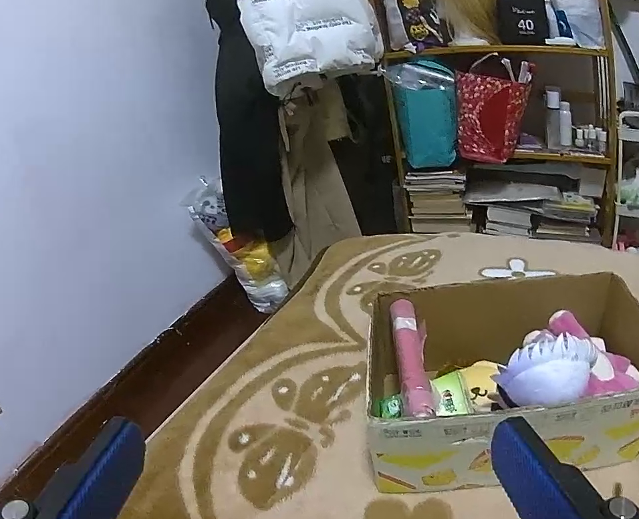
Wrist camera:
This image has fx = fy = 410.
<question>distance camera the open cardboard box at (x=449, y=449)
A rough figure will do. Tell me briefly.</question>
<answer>Depth: 26 cm.</answer>
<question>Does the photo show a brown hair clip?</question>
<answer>No</answer>
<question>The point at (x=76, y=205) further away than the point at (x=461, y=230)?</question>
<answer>No</answer>
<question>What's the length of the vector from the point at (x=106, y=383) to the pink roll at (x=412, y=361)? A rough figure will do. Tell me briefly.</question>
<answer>108 cm</answer>
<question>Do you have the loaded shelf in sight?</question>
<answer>Yes</answer>
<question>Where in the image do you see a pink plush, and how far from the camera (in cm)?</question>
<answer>(x=609, y=367), 26 cm</answer>
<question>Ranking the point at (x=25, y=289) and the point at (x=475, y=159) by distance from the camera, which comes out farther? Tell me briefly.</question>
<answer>The point at (x=475, y=159) is the more distant one.</answer>
